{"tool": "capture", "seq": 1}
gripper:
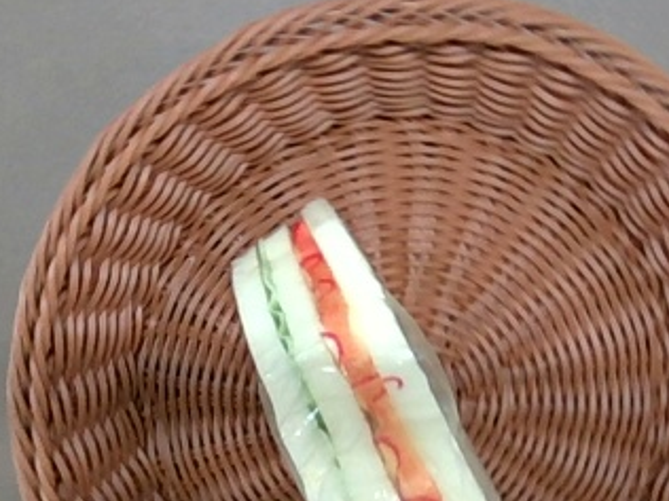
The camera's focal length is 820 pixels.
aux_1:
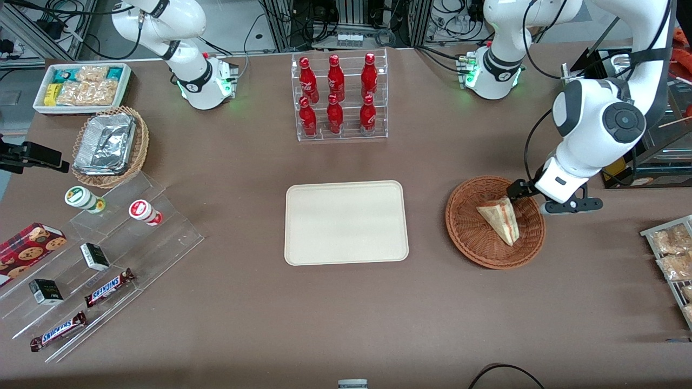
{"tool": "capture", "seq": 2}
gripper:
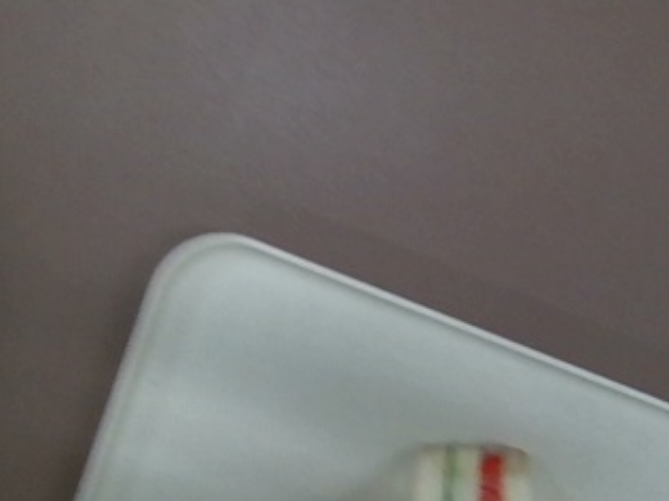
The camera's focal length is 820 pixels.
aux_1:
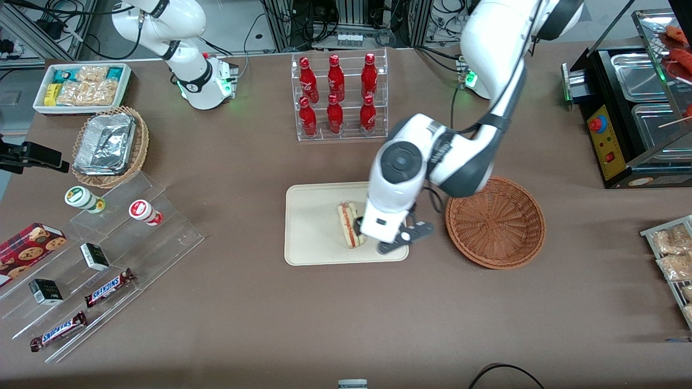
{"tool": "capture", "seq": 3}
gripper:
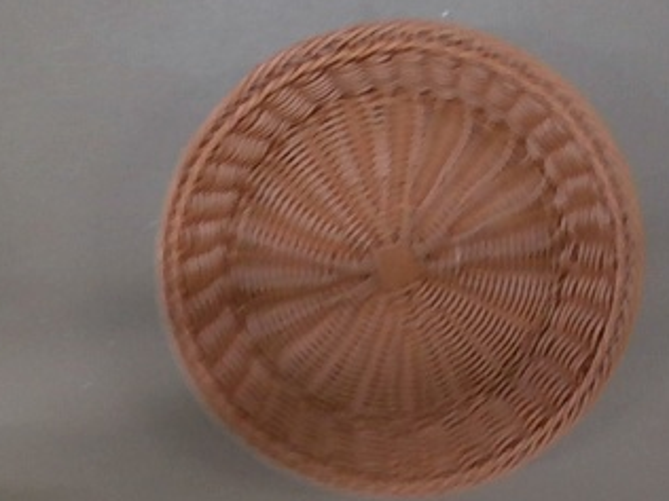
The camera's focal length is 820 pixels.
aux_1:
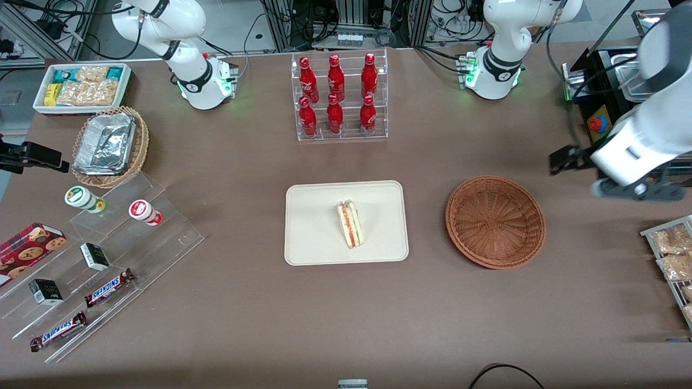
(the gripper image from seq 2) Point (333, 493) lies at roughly 365mm from the camera.
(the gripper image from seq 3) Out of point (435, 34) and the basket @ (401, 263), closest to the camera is point (435, 34).
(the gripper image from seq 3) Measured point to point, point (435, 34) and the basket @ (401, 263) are 147mm apart.
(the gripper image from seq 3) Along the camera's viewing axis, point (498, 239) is 535mm out.
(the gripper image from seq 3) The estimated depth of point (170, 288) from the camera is 502mm.
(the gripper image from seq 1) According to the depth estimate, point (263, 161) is 330mm from the camera.
